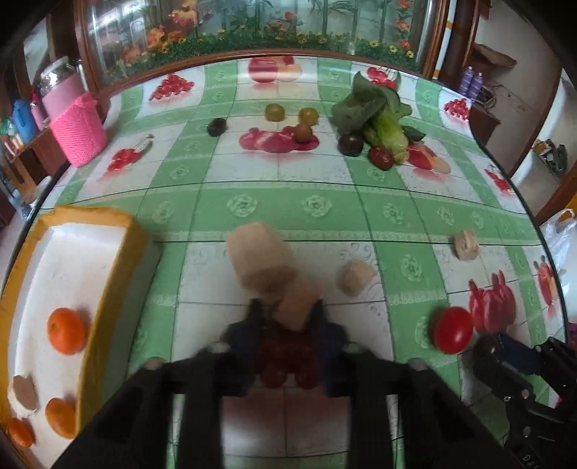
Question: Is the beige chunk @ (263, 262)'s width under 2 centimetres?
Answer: No.

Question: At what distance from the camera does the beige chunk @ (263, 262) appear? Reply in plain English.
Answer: 11 centimetres from the camera.

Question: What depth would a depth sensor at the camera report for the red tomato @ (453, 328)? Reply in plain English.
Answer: Looks like 10 centimetres.

